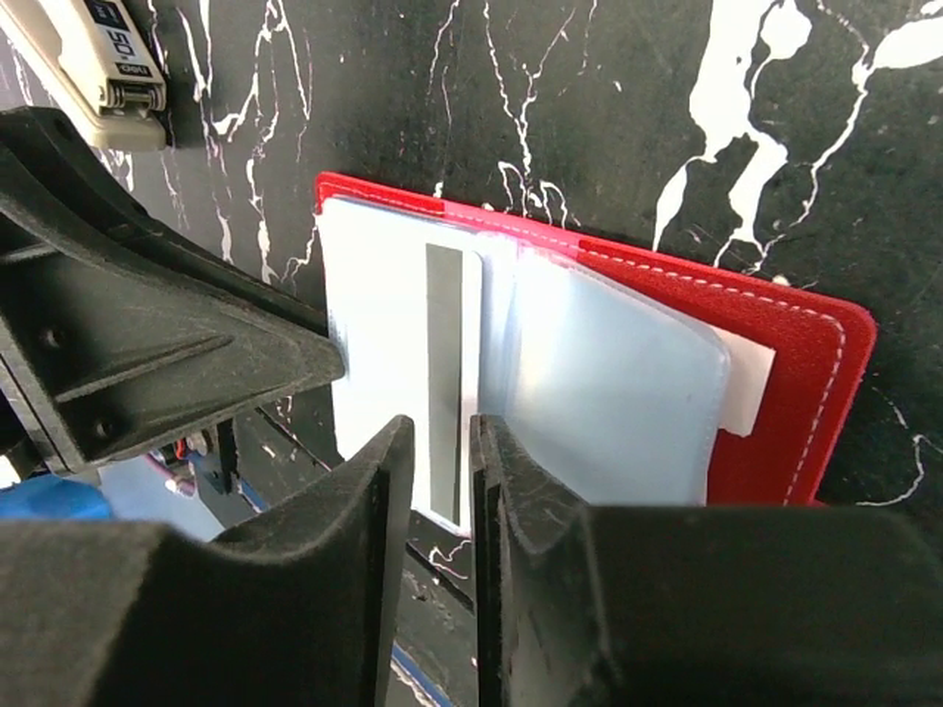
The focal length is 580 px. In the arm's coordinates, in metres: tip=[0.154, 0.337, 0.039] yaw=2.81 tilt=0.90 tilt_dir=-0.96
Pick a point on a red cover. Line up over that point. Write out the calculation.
Red cover: at (819, 335)
Spot straight below the gripper: (474, 408)
Error right in the image: about 0.074 m
Error up in the image: about 0.039 m
Image right, in the arm's axes = (cos(yaw), sin(yaw)) = (cos(2.81), sin(2.81)) = (-0.946, 0.326)
Image up, in the arm's axes = (-sin(yaw), cos(yaw)) = (-0.326, -0.946)
Move = error right * image right + error up * image up = 0.074 * (-0.946, 0.326) + 0.039 * (-0.326, -0.946) = (-0.083, -0.013) m
New position = tip + move = (0.154, 0.337) + (-0.083, -0.013) = (0.071, 0.324) m
Length of the move = sqrt((-0.083)^2 + (-0.013)^2) = 0.084 m
Lined up already (within 0.02 m)? 0.084 >= 0.02, so no
